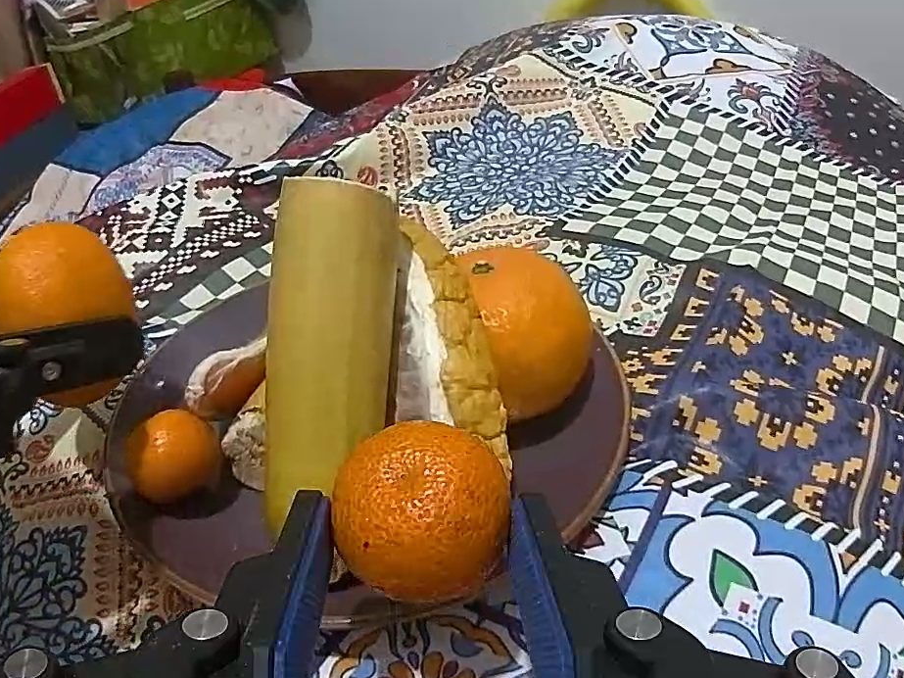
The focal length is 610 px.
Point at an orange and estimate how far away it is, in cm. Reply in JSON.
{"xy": [418, 517], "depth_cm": 10.6}
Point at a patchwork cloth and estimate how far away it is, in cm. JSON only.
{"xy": [853, 473], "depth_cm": 16.9}
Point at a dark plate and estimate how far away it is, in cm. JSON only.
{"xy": [570, 451], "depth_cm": 19.0}
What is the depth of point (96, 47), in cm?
126.3
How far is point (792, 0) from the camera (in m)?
0.885
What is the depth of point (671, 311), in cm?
24.2
